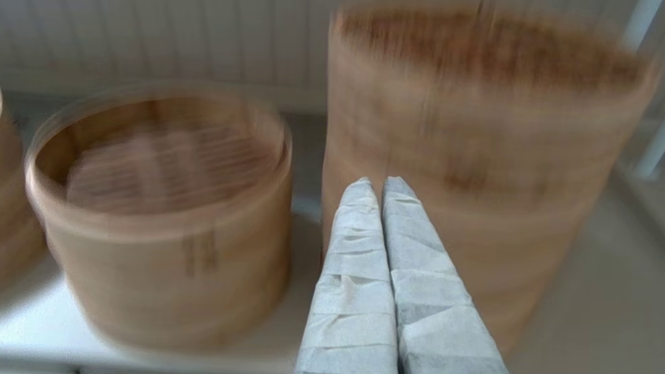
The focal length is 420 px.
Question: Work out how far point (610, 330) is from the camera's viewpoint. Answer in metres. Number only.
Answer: 0.525

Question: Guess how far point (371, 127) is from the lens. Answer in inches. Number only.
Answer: 13.0

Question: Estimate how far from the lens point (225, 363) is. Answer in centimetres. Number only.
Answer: 46.5

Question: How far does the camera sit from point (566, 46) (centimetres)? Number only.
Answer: 41.4

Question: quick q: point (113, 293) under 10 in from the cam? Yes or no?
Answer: no

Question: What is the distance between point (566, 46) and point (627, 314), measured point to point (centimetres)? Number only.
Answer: 37.3

